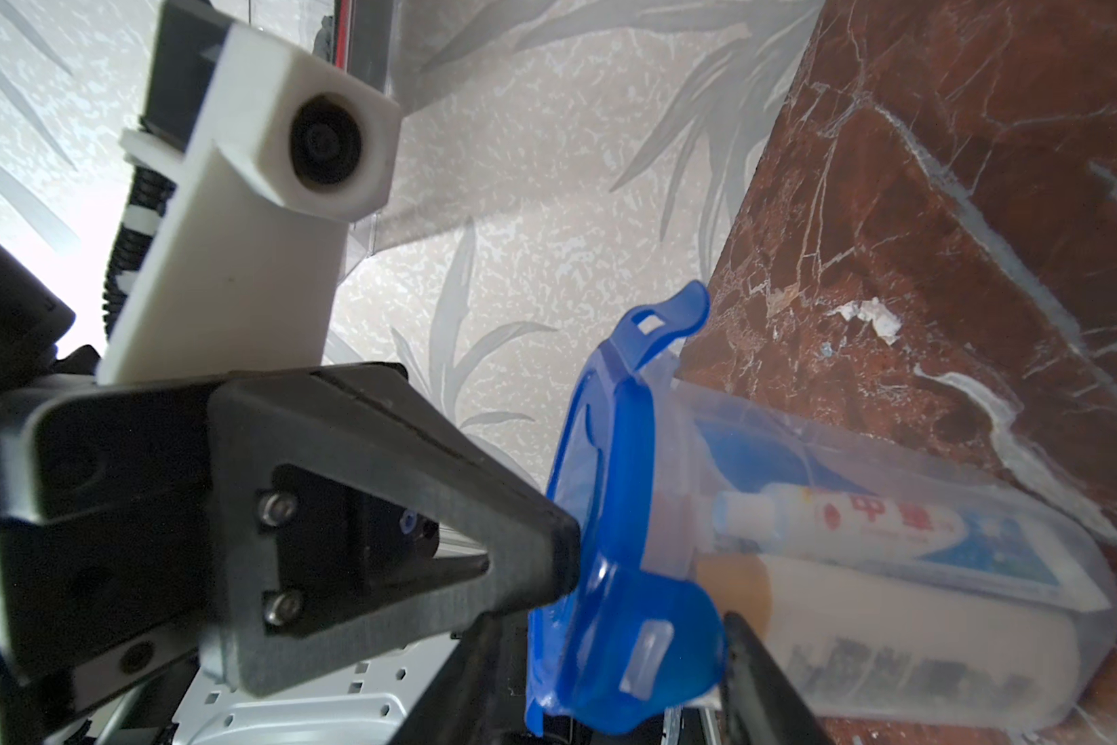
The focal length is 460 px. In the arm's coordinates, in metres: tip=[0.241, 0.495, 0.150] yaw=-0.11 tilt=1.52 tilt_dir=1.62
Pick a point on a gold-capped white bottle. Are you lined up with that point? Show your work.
Gold-capped white bottle: at (884, 635)
Where the gripper would land if lowered straight down: (824, 670)
Offset right in the image ≈ 0.010 m
Offset up in the image ≈ 0.005 m
Image right, in the arm's axes = (cos(yaw), sin(yaw)) = (cos(-0.11), sin(-0.11)) = (0.994, -0.110)
Image up, in the arm's axes = (-sin(yaw), cos(yaw)) = (0.110, 0.994)
Move = offset right × image right + offset up × image up = 0.010 × (0.994, -0.110) + 0.005 × (0.110, 0.994) = (0.010, 0.004) m
Target = tip + move = (0.241, 0.495) + (0.010, 0.004) = (0.251, 0.499) m
Distance to move = √(0.010² + 0.004²) = 0.011 m
Lined up (within 0.02 m)? 0.011 < 0.02, so yes
